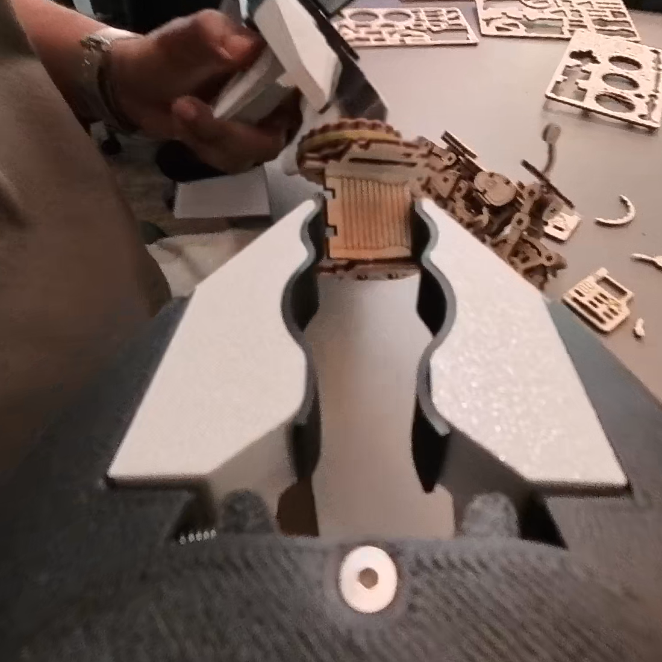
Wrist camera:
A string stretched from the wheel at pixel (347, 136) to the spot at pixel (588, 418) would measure 4 inches.
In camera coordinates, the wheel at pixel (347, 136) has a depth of 5 inches.
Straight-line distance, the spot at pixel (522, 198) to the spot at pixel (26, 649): 10 inches.
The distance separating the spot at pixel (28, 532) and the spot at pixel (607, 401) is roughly 3 inches.
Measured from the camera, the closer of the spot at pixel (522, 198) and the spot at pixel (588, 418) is the spot at pixel (588, 418).
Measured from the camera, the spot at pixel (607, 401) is 3 inches away.
